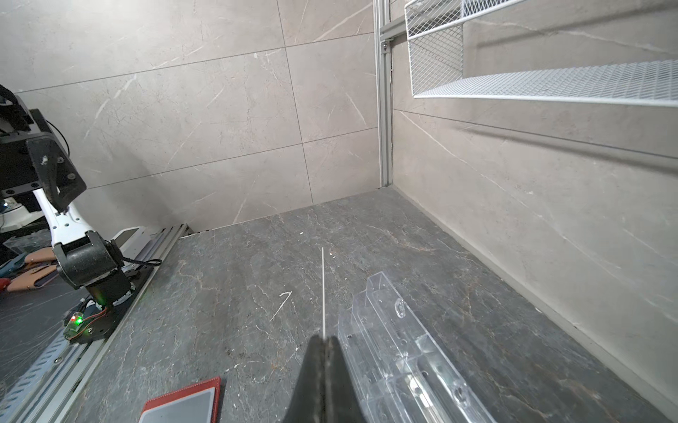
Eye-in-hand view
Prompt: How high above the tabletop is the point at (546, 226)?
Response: It's 4.0 inches up.

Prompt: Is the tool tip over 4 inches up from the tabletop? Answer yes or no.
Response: yes

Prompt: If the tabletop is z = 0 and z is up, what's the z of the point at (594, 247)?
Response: It's 4.1 inches up.

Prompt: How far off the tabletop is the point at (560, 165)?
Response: It's 7.5 inches up.

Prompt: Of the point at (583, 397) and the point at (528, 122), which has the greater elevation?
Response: It's the point at (528, 122).

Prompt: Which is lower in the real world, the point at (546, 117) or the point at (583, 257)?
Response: It's the point at (583, 257).

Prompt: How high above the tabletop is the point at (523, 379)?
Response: It's 0.0 inches up.

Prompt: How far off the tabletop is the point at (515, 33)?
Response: It's 13.7 inches up.

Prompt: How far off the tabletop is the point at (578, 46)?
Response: Its height is 12.7 inches.

